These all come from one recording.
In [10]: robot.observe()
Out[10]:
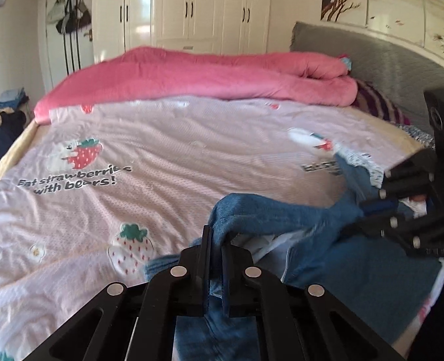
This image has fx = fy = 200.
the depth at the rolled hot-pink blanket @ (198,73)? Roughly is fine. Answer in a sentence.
Along the camera's viewing axis, the rolled hot-pink blanket @ (198,73) is 24 inches out.
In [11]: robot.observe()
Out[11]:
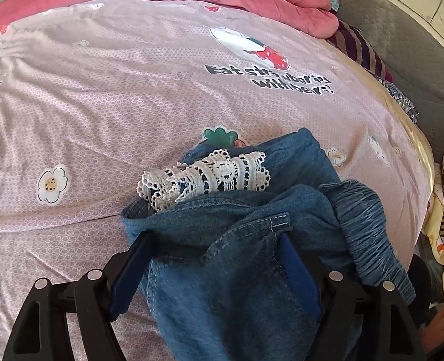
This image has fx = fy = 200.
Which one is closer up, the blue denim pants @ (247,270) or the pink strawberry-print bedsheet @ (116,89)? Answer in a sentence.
Between the blue denim pants @ (247,270) and the pink strawberry-print bedsheet @ (116,89), the lens is nearest to the blue denim pants.
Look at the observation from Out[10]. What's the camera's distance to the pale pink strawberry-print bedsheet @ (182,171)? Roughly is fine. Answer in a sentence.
The camera sees the pale pink strawberry-print bedsheet @ (182,171) at a depth of 13 inches.
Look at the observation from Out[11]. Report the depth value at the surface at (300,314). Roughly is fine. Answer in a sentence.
The camera's distance to the surface at (300,314) comes out to 3 inches.
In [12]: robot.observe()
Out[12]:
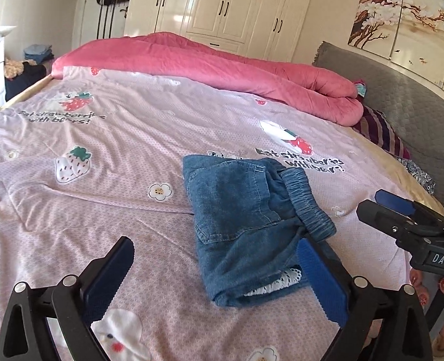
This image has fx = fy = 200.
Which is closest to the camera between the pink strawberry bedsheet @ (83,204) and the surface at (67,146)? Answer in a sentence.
Checking the pink strawberry bedsheet @ (83,204) against the surface at (67,146), the one with less depth is the pink strawberry bedsheet @ (83,204).
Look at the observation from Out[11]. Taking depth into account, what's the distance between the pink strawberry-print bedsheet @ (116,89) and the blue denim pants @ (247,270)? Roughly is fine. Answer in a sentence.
A straight line from the pink strawberry-print bedsheet @ (116,89) to the blue denim pants @ (247,270) would be 8 inches long.
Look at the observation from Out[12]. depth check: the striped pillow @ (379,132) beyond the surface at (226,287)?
yes
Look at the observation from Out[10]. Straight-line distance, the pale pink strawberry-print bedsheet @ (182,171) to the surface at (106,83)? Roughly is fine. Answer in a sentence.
The pale pink strawberry-print bedsheet @ (182,171) and the surface at (106,83) are 20 inches apart.
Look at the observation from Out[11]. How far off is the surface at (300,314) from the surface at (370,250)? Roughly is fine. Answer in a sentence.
A straight line from the surface at (370,250) to the surface at (300,314) would be 2 inches long.
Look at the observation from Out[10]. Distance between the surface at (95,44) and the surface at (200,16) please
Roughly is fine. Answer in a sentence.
As the crow flies, the surface at (95,44) to the surface at (200,16) is 53 inches.
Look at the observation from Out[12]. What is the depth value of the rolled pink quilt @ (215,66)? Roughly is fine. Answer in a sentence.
The z-distance from the camera to the rolled pink quilt @ (215,66) is 26 inches.
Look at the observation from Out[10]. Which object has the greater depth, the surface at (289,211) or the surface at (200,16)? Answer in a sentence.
Between the surface at (289,211) and the surface at (200,16), the one lying at greater depth is the surface at (200,16).
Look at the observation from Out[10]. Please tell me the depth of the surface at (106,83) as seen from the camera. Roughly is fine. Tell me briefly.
The surface at (106,83) sits 22 inches from the camera.
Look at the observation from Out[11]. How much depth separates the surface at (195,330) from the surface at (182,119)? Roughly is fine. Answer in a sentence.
Seen from the camera, the surface at (182,119) lies further off than the surface at (195,330) by about 4 inches.
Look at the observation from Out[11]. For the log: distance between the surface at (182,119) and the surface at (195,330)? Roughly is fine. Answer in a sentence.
The real-world distance between the surface at (182,119) and the surface at (195,330) is approximately 7 inches.
